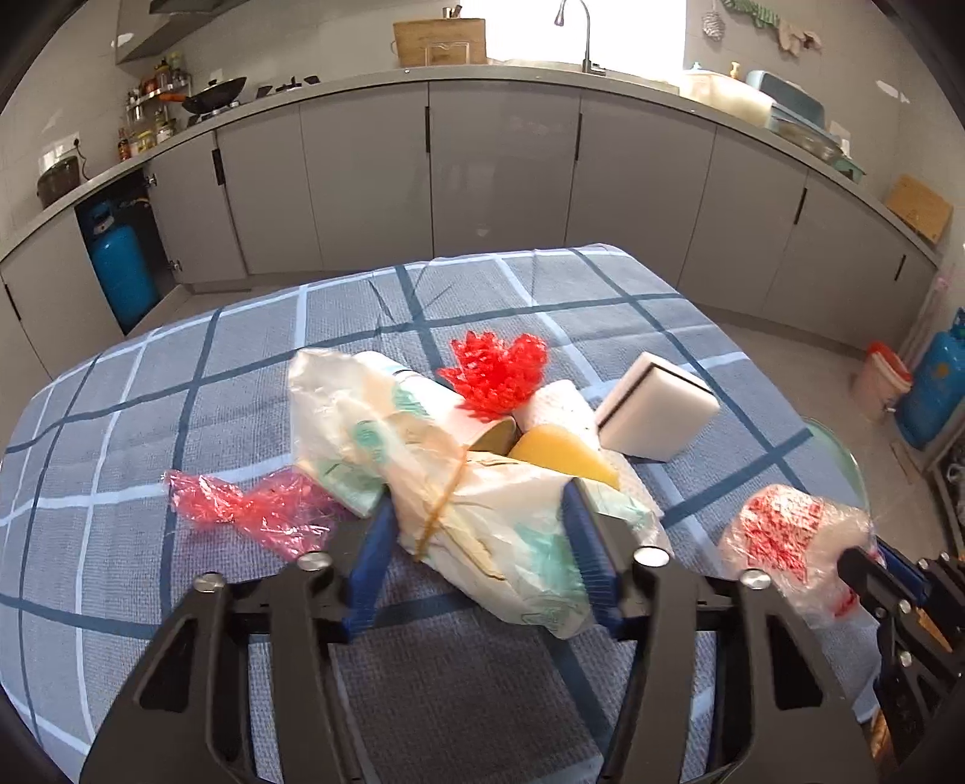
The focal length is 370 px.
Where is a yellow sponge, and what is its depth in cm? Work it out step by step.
Pixel: (561, 453)
Endpoints: (520, 437), (609, 464)
Span in pixels = √((609 - 520)² + (464 - 437)²) = 93 px
Real span ≈ 4.5 cm
Distance from the camera = focal length · real span / span in pixels = 370 · 4.5 / 93 = 17.9 cm
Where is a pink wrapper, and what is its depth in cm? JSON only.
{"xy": [260, 507], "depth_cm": 15.2}
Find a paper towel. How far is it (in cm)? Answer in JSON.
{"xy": [561, 410], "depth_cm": 21.8}
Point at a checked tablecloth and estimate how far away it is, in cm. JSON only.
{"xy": [242, 374], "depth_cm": 26.2}
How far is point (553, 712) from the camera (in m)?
0.118
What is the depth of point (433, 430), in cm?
11.6
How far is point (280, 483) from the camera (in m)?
0.160
